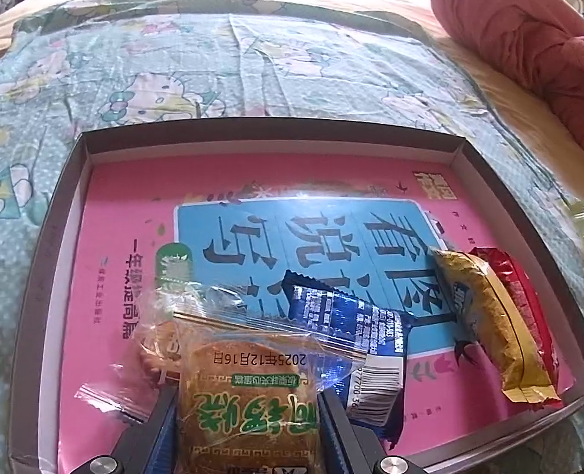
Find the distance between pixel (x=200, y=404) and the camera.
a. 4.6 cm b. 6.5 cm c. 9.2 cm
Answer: c.
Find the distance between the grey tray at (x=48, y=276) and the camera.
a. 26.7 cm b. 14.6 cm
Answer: b.
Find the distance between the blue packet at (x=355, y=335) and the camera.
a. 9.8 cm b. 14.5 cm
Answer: b.
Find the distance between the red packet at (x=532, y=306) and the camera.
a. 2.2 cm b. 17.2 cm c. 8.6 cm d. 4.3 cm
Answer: b.
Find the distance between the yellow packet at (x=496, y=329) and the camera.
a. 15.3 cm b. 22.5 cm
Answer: a.
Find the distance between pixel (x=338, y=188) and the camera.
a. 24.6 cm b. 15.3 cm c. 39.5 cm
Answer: a.
